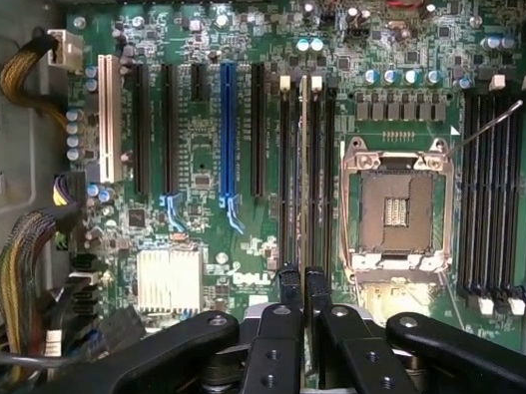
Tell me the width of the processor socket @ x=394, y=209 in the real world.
Around 76 mm, I'd say.
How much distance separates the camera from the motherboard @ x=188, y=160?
I'd say 276 mm.
